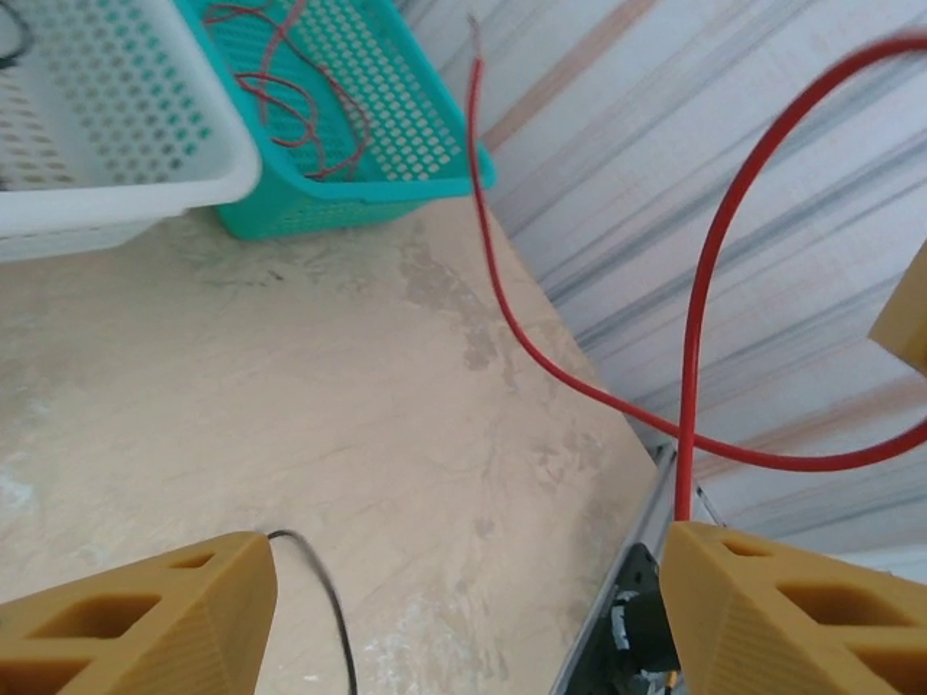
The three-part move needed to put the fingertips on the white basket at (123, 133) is 20.5 cm left, 3.8 cm up and 28.8 cm forward.
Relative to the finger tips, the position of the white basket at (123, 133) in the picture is higher.
